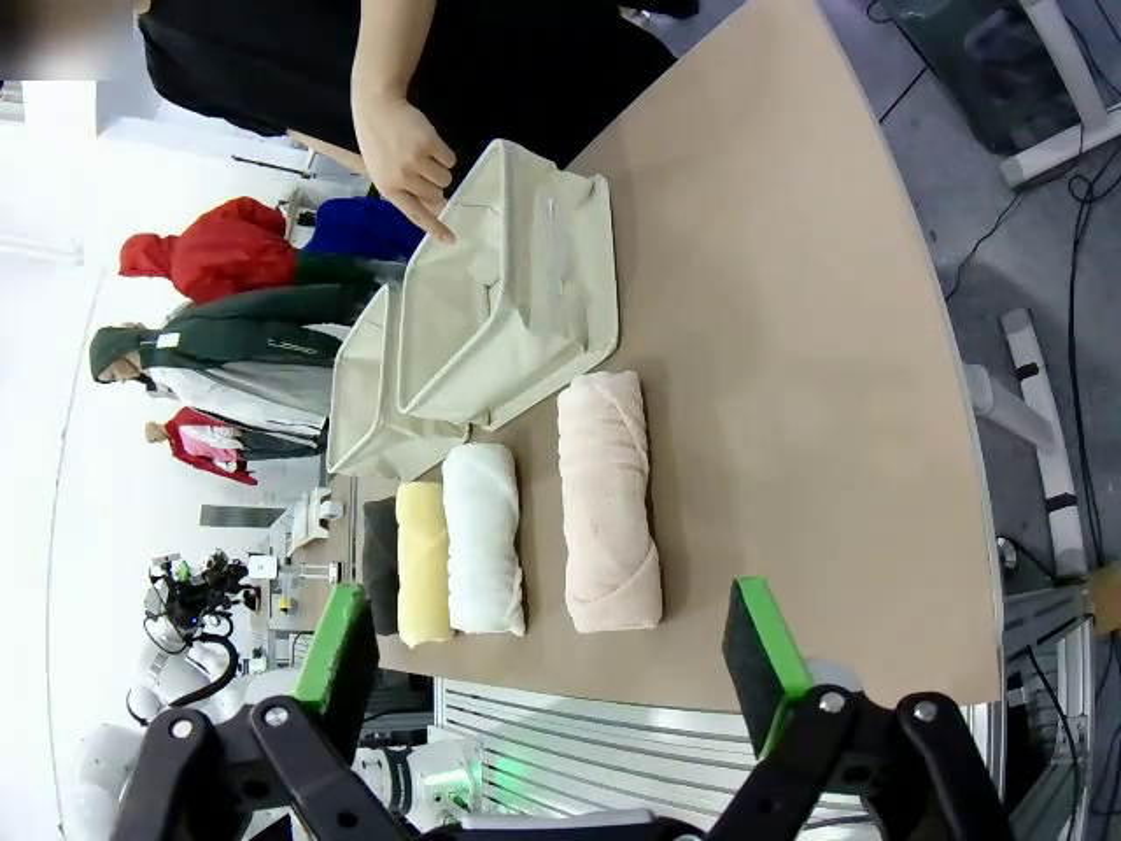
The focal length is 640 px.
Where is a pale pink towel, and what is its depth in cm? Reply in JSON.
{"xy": [613, 577], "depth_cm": 47.8}
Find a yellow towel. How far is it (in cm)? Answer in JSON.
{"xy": [423, 526], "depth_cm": 82.4}
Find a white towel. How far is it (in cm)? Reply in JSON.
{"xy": [480, 486], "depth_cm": 68.6}
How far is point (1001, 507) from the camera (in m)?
0.976
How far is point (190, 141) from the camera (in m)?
3.638
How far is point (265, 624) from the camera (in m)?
3.345
